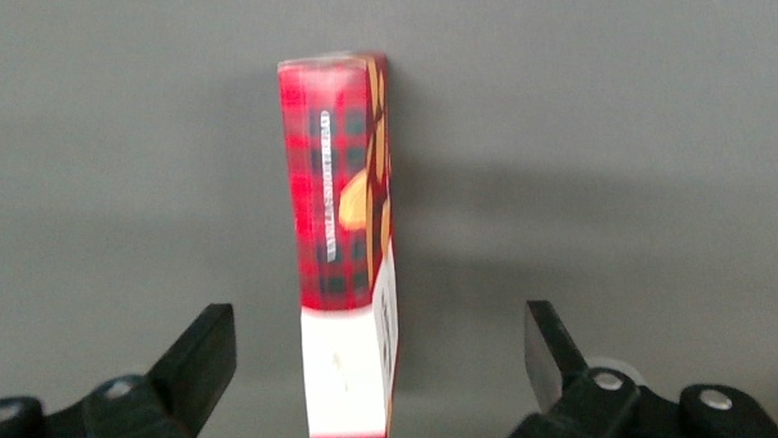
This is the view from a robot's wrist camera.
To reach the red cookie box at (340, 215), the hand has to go left.
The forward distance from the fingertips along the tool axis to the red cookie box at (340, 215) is 0.07 meters.
